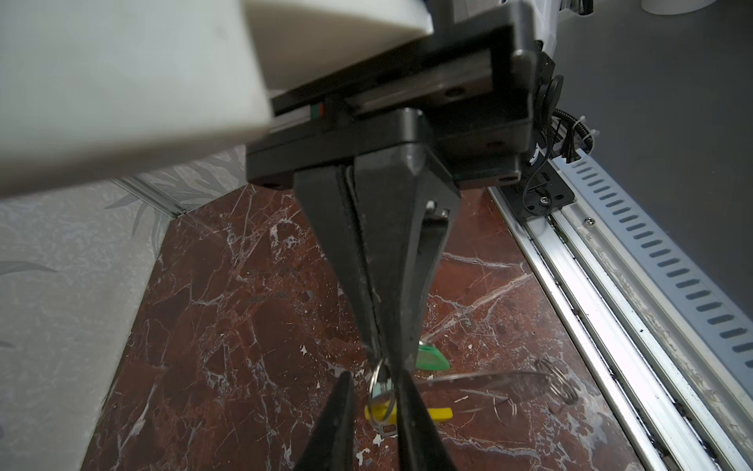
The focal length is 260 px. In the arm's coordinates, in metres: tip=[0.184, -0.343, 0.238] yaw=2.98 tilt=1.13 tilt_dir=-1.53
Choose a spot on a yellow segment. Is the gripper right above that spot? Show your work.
Yellow segment: pixel (440, 414)
Going straight down, the gripper lands at: (377, 388)
Error right in the image ~ -0.020 m (measured parallel to the ground, though from here the point appears right of the landing spot)
Error up in the image ~ 0.004 m
Image right, in the arm's axes = (cos(yaw), sin(yaw)) = (cos(2.98), sin(2.98)) = (-0.987, 0.161)
Image up, in the arm's axes = (-sin(yaw), cos(yaw)) = (-0.161, -0.987)
Move = error right * image right + error up * image up = -0.020 * (-0.987, 0.161) + 0.004 * (-0.161, -0.987) = (0.019, -0.007) m
Target = tip + move = (0.184, -0.343) + (0.019, -0.007) = (0.203, -0.350) m
Distance to move = sqrt(0.019**2 + (-0.007)**2) = 0.02025 m
Lined up (within 0.02 m)? 0.02025 >= 0.02, so no
